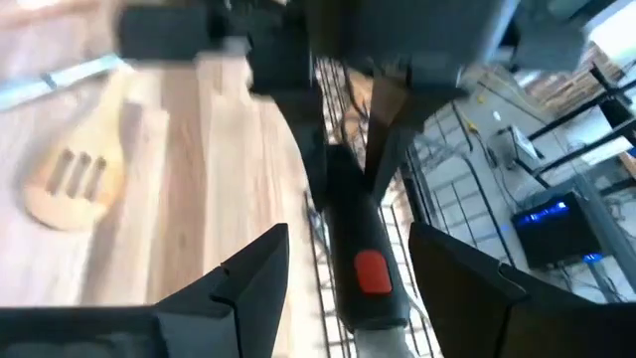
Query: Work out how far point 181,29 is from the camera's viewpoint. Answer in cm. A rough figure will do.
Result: 11
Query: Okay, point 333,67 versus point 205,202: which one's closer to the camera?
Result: point 205,202
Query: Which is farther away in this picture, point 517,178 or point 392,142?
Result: point 517,178
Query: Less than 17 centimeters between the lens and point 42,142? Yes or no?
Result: No
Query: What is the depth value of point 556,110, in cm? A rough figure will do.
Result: 405
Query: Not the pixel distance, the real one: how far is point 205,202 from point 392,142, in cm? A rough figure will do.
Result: 23
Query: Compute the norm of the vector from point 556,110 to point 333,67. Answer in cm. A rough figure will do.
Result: 457
